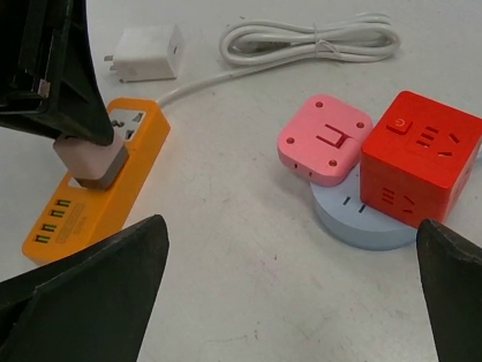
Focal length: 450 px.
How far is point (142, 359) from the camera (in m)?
0.303
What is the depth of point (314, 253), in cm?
33.4
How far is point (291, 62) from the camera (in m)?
0.453
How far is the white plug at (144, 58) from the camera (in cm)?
47.6
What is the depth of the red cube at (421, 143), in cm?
29.1
